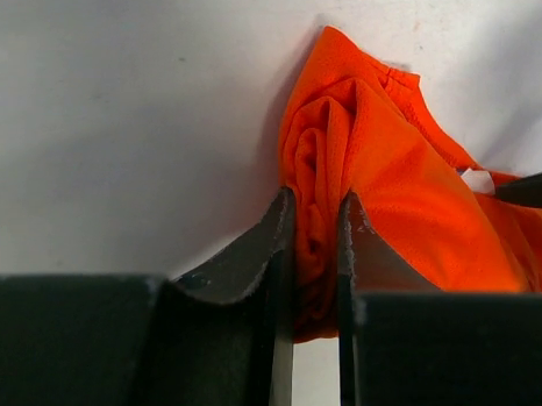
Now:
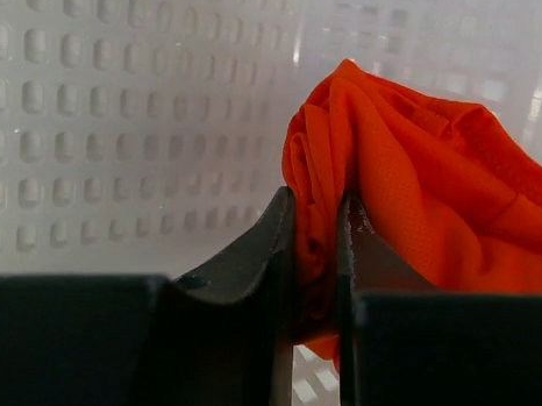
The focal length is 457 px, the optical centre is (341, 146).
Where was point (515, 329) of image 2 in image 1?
on the gripper
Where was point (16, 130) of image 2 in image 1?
out of view
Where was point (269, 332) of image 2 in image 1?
on the gripper
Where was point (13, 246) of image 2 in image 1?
out of view
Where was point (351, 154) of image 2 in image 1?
moved
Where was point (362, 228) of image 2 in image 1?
on the gripper
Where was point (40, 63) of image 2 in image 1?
out of view
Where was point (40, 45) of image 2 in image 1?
out of view
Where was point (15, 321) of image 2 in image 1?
on the gripper
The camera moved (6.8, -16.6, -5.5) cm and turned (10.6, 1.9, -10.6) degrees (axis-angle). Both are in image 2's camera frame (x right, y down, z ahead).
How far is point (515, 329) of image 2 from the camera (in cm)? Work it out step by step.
Same point in image 1: it moves with the camera, so can't triangulate
Estimated depth: about 3.2 cm
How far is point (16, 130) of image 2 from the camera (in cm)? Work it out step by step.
Same point in image 1: out of view, so can't triangulate
Estimated depth: about 14.4 cm
